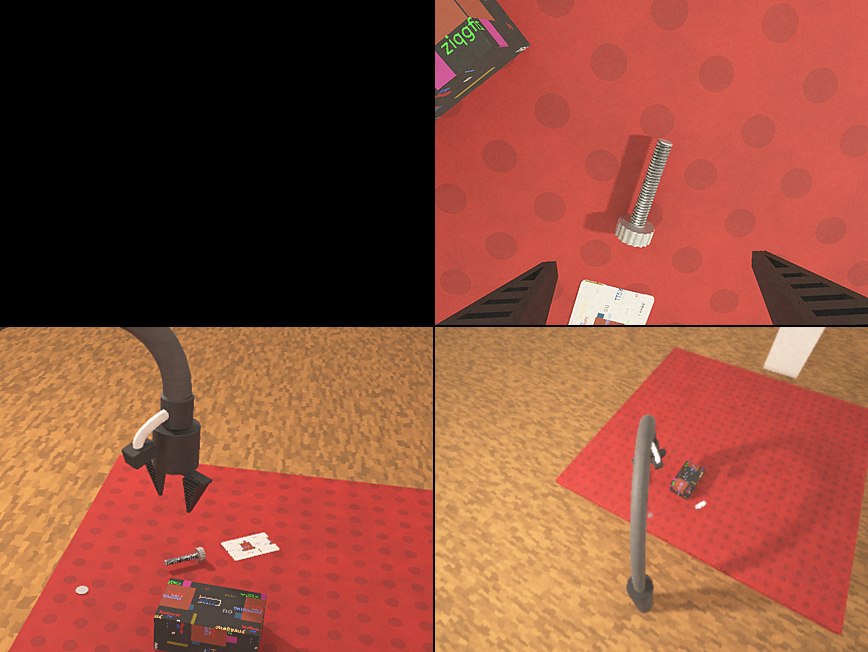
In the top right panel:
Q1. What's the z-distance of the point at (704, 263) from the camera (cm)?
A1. about 25.9 centimeters

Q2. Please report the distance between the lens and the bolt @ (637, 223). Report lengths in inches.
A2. about 9.1 inches

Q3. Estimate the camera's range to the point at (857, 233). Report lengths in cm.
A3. about 25.5 centimeters

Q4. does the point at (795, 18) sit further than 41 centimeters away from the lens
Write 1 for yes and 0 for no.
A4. 0

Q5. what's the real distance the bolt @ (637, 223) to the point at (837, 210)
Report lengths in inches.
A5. about 5.3 inches

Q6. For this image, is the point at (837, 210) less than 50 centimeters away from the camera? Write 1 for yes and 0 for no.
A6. 1

